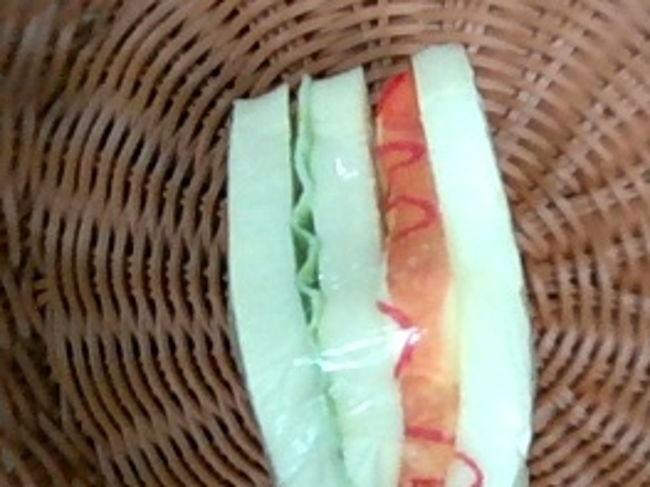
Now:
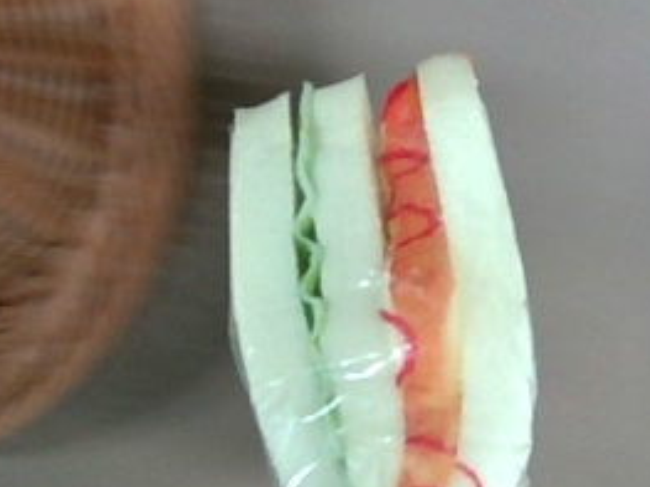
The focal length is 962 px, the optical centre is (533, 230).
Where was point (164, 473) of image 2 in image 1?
out of view
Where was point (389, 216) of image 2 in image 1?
moved
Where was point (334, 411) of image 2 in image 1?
moved
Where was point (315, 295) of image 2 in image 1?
moved
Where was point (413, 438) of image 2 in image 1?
moved
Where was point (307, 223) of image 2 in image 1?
moved
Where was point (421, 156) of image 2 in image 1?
moved
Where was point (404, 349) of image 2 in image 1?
moved
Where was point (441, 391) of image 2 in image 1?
moved
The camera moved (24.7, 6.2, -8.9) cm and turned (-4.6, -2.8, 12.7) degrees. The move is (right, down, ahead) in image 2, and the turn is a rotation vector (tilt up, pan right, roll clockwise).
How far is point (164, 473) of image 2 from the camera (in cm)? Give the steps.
Same point in image 1: out of view, so can't triangulate
Depth by eye ≈ 38.0 cm
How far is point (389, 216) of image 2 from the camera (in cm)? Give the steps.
Same point in image 1: it moved, so can't triangulate
Depth by eye ≈ 14.6 cm
